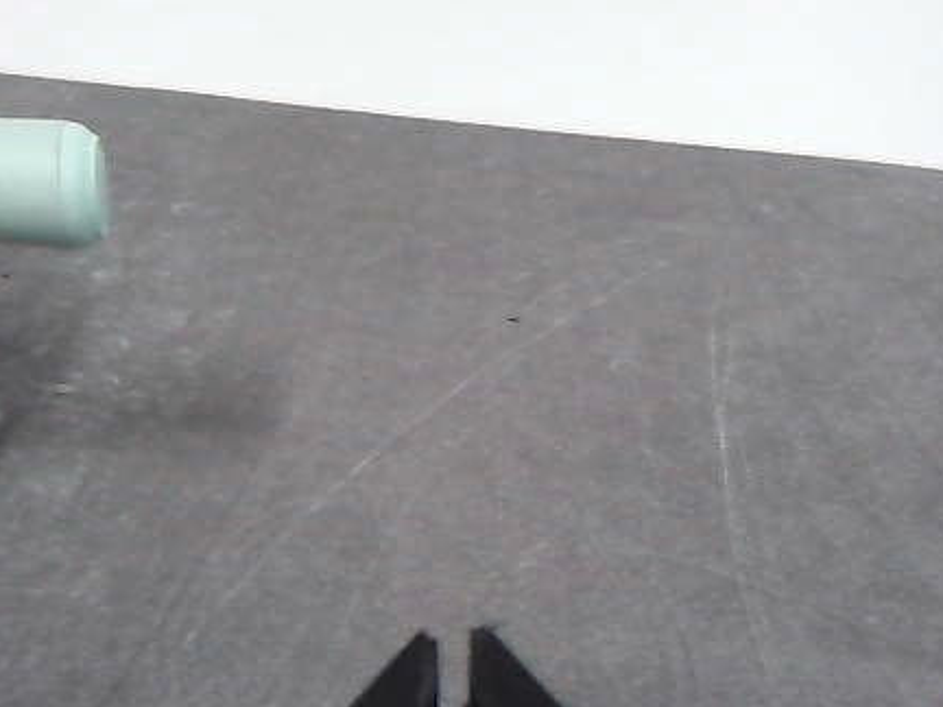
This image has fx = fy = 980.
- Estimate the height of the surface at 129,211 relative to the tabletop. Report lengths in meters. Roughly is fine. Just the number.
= 0.00
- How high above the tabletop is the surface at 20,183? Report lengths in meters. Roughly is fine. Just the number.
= 0.11
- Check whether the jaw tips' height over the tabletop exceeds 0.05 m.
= yes
